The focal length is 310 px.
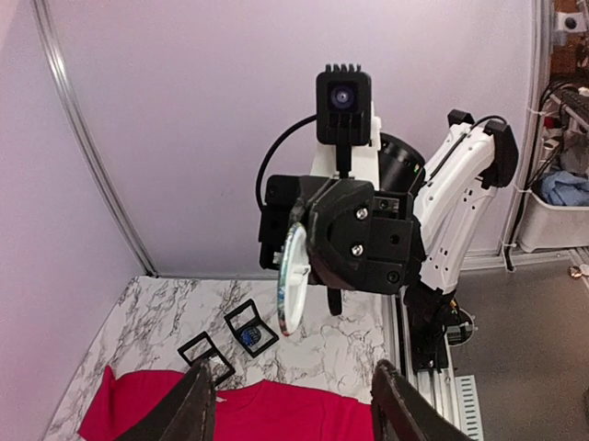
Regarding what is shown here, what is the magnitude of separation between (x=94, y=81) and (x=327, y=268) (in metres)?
0.750

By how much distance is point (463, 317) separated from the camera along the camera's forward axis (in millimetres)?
570

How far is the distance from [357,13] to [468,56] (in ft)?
0.714

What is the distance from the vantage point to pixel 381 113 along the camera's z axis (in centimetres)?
55.9

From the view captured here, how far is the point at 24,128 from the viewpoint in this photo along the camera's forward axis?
0.498 metres

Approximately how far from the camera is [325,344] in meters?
0.582

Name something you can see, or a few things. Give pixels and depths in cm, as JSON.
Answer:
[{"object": "brooch", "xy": [293, 280], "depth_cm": 11.1}]

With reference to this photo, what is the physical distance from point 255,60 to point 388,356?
611mm

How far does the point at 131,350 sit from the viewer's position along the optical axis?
62.7 cm

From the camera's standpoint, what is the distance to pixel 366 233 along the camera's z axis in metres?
0.177

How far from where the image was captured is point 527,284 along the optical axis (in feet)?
1.927

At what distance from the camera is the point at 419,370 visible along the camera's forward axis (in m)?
0.500

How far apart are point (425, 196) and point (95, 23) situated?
2.424 feet

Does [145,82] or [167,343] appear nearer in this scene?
[145,82]

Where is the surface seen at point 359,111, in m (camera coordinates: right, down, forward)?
(0.042, -0.066, 0.187)

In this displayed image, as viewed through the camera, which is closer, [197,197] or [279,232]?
[279,232]

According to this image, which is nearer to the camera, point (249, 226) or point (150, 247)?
point (249, 226)

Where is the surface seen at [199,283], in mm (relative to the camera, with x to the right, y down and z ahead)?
(-244, 178, 790)
